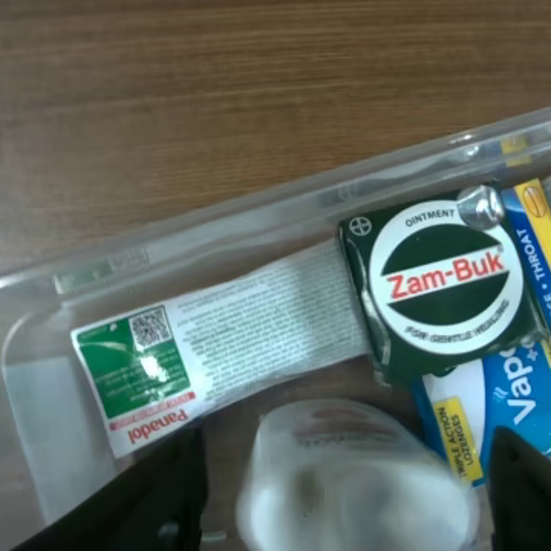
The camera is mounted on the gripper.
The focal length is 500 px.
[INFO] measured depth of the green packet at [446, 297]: 0.17 meters
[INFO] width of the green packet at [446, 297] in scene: 0.06 meters
